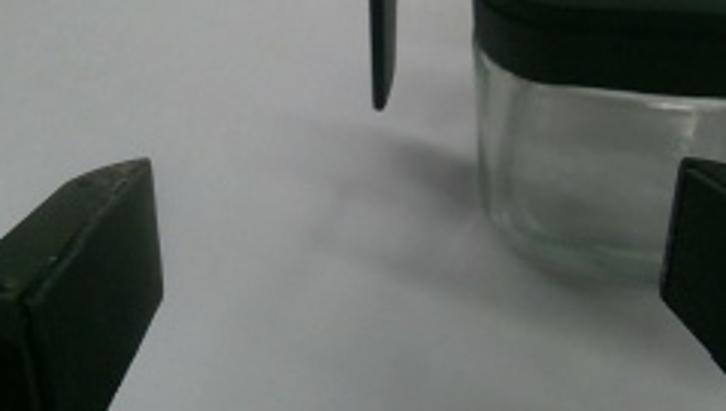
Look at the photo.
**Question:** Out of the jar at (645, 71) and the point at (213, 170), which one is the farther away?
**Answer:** point at (213, 170)

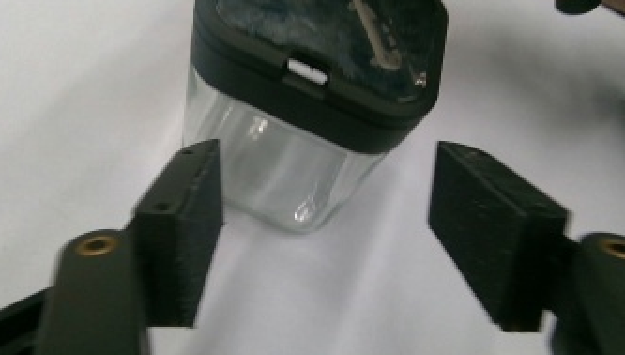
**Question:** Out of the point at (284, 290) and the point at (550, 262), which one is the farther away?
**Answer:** point at (284, 290)

